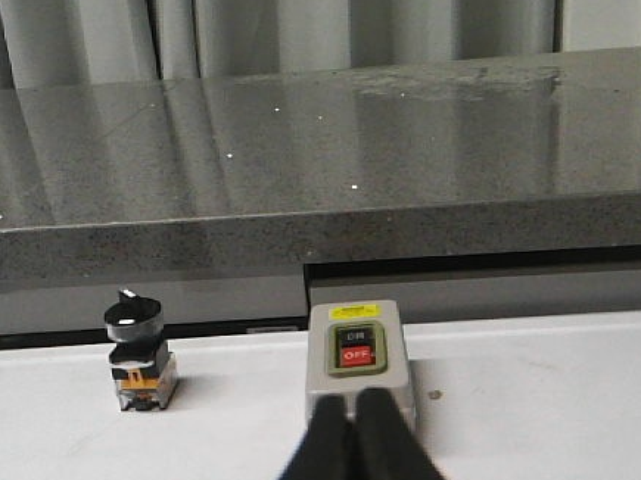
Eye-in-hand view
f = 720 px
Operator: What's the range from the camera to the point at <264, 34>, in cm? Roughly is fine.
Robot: 108 cm
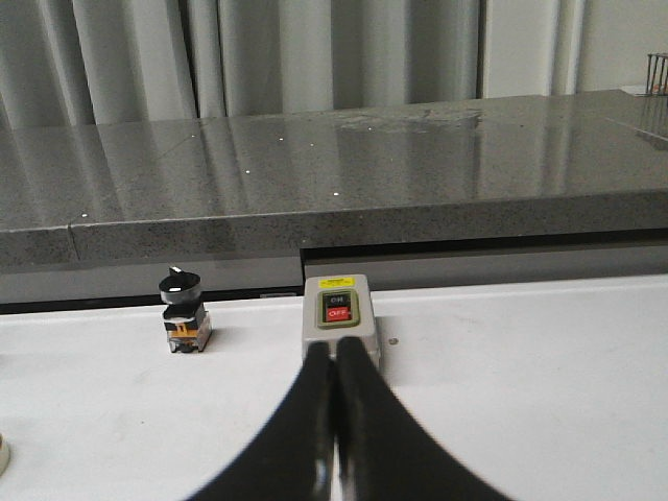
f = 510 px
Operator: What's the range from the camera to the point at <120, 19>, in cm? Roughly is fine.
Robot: 100 cm
